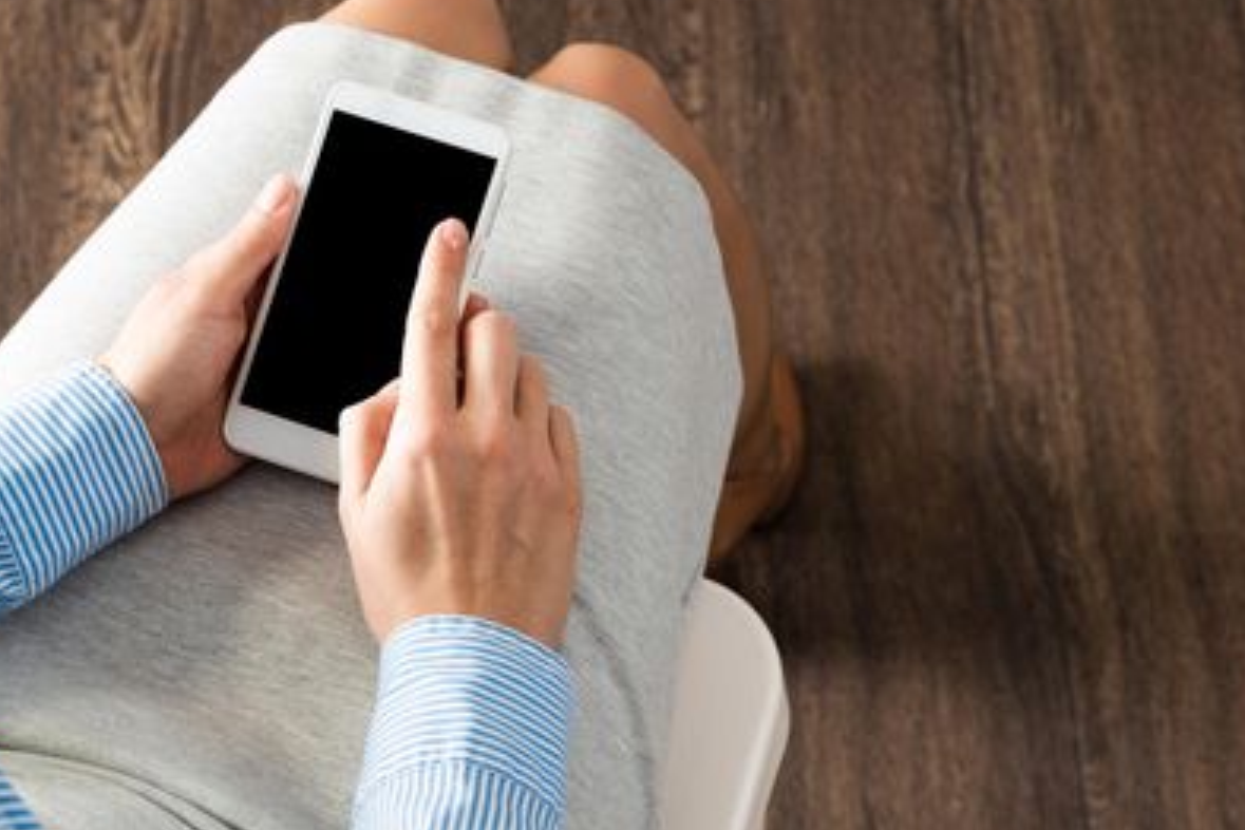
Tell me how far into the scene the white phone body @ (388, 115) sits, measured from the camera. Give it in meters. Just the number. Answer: 0.970
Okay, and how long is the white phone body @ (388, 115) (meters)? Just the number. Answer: 0.132
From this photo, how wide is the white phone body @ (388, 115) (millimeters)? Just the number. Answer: 63
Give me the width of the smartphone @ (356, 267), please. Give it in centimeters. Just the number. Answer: 6.3
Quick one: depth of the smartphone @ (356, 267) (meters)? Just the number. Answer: 0.960
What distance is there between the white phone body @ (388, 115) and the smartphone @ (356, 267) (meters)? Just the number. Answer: 0.054
